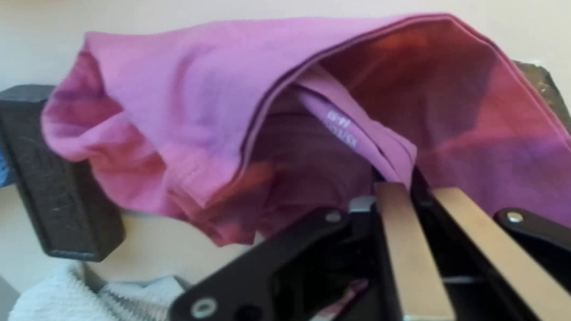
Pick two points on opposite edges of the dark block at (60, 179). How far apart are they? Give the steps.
Actual span ≈ 13.1 cm
Endpoints: (20, 85), (95, 261)
Apparent span = √((95 - 20)² + (261 - 85)²) = 191 px
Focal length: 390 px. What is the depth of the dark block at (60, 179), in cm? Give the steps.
Depth = focal length · actual span / apparent span = 390 · 13.1 / 191 = 26.7 cm
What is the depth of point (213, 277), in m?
0.090
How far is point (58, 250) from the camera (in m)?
0.291
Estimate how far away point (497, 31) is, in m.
0.195
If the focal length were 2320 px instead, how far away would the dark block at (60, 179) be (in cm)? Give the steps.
Depth = focal length · actual span / apparent span = 2320 · 13.1 / 191 = 159.1 cm
